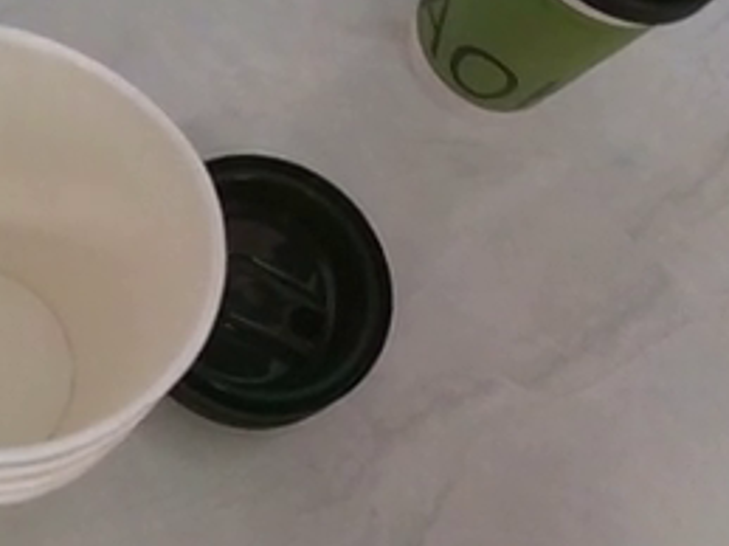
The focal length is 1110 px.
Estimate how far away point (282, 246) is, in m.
0.38
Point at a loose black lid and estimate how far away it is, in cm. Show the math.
Location: (277, 294)
Opposite edges: (269, 430), (309, 171)
Apparent size = sqrt((309 - 269)^2 + (430 - 171)^2) = 262 px
Real size ≈ 8.9 cm
Distance = focal length * real size / apparent size = 1110 * 8.9 / 262 = 37.7 cm
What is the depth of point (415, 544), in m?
0.39
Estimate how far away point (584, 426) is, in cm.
43.2
